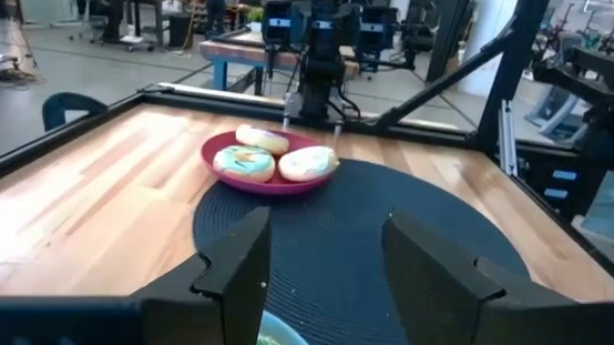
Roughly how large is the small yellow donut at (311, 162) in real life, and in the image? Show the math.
Actual span ≈ 8.3 cm
Opposite edges: (279, 171), (336, 157)
Span in pixels = √((336 − 279)² + (171 − 157)²) = 59 px
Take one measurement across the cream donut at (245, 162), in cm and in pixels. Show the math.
Actual span ≈ 8.5 cm
Opposite edges: (213, 157), (274, 167)
Span in pixels = √((274 − 213)² + (167 − 157)²) = 62 px
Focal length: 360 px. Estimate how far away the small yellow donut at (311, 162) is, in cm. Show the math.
Depth = focal length × actual span ÷ span in pixels = 360 × 8.3 ÷ 59 = 50.6 cm
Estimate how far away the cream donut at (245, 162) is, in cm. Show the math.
Depth = focal length × actual span ÷ span in pixels = 360 × 8.5 ÷ 62 = 49.4 cm
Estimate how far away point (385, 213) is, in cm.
47.9
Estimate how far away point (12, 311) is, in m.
0.035
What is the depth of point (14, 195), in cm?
41.8
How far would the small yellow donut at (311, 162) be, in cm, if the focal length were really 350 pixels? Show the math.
Depth = focal length × actual span ÷ span in pixels = 350 × 8.3 ÷ 59 = 49.2 cm
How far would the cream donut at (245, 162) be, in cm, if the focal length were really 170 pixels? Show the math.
Depth = focal length × actual span ÷ span in pixels = 170 × 8.5 ÷ 62 = 23.3 cm
